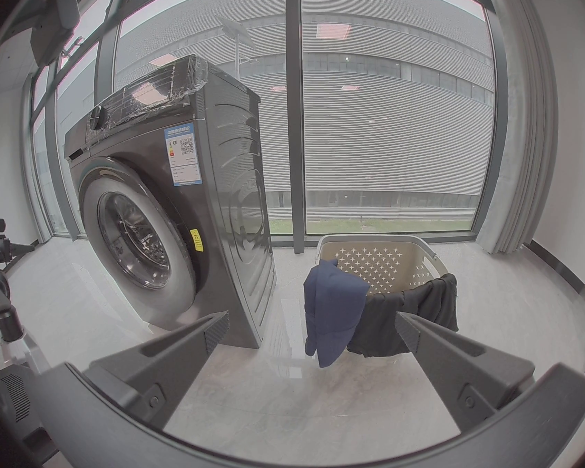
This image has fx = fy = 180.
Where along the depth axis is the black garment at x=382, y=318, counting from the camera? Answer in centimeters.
~39.0 cm

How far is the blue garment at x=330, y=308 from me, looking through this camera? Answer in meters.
~0.373 m

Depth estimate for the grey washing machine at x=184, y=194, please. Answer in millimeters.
~318 mm

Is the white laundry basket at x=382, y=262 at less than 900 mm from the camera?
yes

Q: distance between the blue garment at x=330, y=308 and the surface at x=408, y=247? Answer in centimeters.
~40.6 cm

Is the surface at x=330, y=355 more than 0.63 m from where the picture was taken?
no

